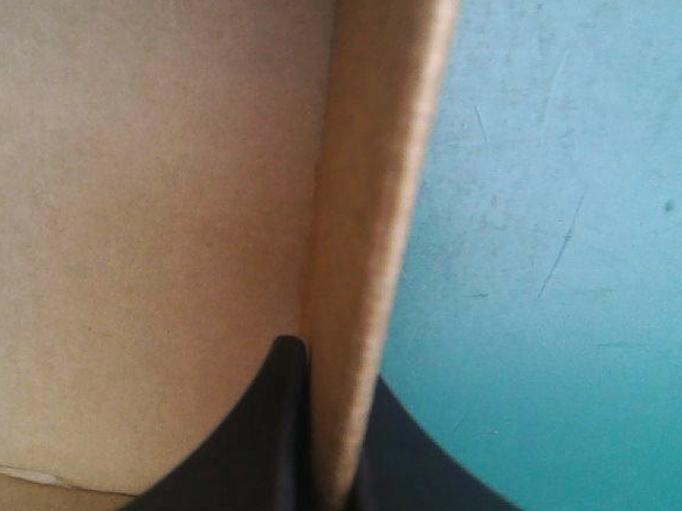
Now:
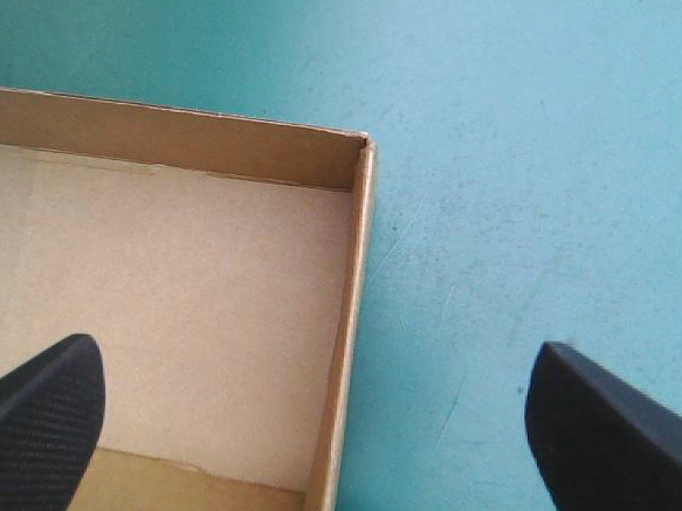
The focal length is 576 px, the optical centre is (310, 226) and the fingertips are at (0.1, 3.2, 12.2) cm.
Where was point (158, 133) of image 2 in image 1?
out of view
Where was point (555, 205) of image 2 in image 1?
out of view
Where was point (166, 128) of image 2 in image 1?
out of view
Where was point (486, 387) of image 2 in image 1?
[616, 209]
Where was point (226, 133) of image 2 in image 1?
out of view
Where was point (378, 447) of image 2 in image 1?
[452, 313]
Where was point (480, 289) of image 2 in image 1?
[610, 52]
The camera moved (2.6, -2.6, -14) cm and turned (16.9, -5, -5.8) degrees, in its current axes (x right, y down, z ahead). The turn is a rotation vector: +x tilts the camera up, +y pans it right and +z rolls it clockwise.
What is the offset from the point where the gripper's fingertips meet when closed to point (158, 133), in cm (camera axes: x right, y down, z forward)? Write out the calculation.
Match in image 1: out of view, so can't triangulate
Depth by eye ≈ 30.4 cm
Right of the camera = (x - centre x) × depth / focal length = (158 - 310) × 30.4 / 576 = -8.0 cm
Down from the camera = (y - centre y) × depth / focal length = (133 - 226) × 30.4 / 576 = -4.9 cm
Offset = (right, down, depth) - fingertips = (-8.0, -4.9, 30.4) - (0.1, 3.2, 12.2) = (-8.1, -8.1, 18.2) cm
Would the fingertips close on that exact spot? no
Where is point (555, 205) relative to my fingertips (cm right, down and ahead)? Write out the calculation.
Match in image 1: out of view, so can't triangulate
Depth by eye ≈ 34.4 cm
Right of the camera = (x - centre x) × depth / focal length = (555 - 310) × 34.4 / 576 = 14.6 cm
Down from the camera = (y - centre y) × depth / focal length = (205 - 226) × 34.4 / 576 = -1.3 cm
Offset = (right, down, depth) - fingertips = (14.6, -1.3, 34.4) - (0.1, 3.2, 12.2) = (14.5, -4.5, 22.2) cm
Would the fingertips close on that exact spot? no
